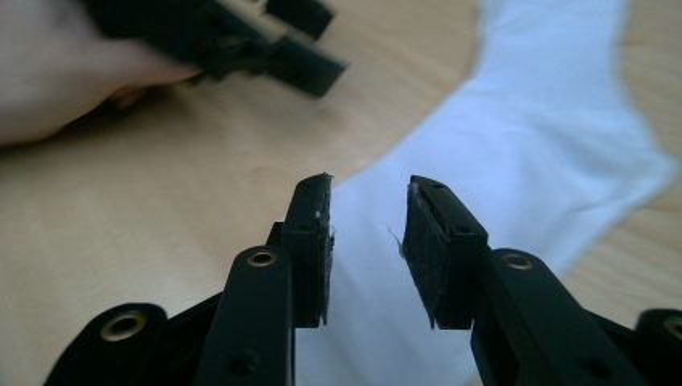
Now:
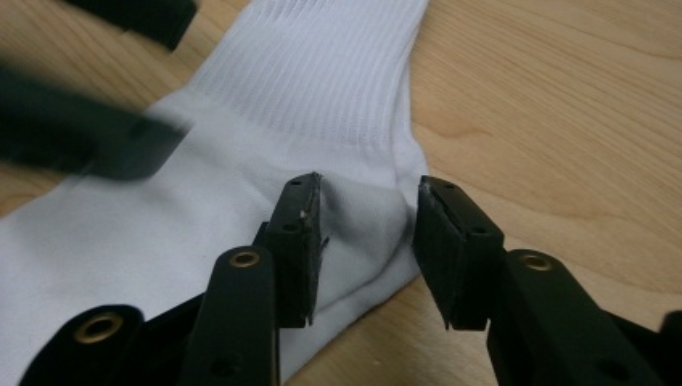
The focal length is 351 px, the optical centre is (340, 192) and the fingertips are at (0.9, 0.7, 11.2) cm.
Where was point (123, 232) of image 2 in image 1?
[340, 185]
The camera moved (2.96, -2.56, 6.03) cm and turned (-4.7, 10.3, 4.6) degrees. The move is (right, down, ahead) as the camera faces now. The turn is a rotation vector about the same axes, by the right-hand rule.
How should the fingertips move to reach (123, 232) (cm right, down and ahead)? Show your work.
Match in image 1: (340, 185)
Lens distortion: small
Corrected for the turn = (340, 185) rotated by (4.7, -10.3, -4.6) degrees = (274, 158)
Parallax in x = 274 - 123 = 151 px
Pixels from centre = 274 - 340 = -66 px
Depth = (focal length · move right - pixels from centre · move ahead) / parallax = (351 · 2.96 - (-66) · 6.03) / 151 = (1038.96 - (-397.98)) / 151 = 1436.94 / 151 = 9.5 cm
Right of the camera = (x - centre x) · depth / focal length = (123 - 340) · 9.5 / 351 = -5.9 cm
Down from the camera = (y - centre y) · depth / focal length = (232 - 192) · 9.5 / 351 = 1.1 cm
Offset = (right, down, depth) - fingertips = (-5.9, 1.1, 9.5) - (0.9, 0.7, 11.2) = (-6.8, 0.4, -1.7) cm
Would closing now pinch that exact spot? no
